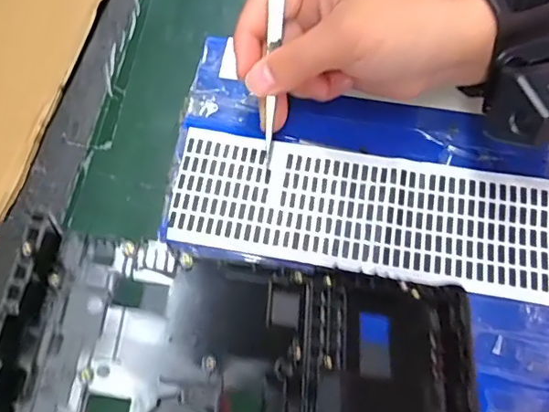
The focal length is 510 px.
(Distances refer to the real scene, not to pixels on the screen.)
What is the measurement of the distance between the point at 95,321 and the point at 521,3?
0.223 meters

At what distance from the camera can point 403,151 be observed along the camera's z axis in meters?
0.287

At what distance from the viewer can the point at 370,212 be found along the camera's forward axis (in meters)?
0.274

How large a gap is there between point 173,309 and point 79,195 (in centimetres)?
14.9

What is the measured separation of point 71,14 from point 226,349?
0.256 m

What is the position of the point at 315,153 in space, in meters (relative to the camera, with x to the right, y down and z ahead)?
(0.022, -0.030, 0.284)

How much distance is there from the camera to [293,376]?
16.7 centimetres

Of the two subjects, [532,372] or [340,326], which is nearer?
[340,326]

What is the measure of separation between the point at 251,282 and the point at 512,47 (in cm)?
16.9

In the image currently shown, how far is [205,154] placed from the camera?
28.3cm

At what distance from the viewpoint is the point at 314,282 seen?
178 millimetres

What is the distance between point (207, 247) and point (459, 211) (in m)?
0.133

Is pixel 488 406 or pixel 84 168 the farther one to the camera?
pixel 84 168

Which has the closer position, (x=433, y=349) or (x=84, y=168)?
(x=433, y=349)

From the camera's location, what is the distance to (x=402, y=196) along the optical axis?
27.7 centimetres

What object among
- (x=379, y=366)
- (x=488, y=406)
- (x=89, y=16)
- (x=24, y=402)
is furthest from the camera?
(x=89, y=16)

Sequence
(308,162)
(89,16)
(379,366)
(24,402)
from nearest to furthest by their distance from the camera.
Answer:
1. (24,402)
2. (379,366)
3. (308,162)
4. (89,16)

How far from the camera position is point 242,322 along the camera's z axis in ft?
0.560

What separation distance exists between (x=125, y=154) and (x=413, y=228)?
16.7 cm

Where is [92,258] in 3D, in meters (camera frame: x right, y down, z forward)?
(-0.061, 0.017, 0.169)

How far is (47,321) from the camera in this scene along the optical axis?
0.525ft

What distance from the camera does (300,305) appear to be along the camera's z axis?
176mm

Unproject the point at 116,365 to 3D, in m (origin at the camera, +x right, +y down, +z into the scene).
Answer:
(-0.049, 0.049, 0.160)
